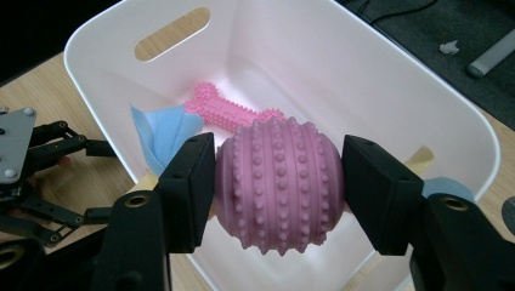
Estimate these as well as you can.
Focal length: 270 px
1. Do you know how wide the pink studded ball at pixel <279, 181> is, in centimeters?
4.6 cm
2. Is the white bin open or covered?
Open
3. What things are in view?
White bin, pink studded ball, pink bone toy, light blue item, black gripper, dark cable
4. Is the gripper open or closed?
It is partly open, with its fingers closed around a pink studded ball.
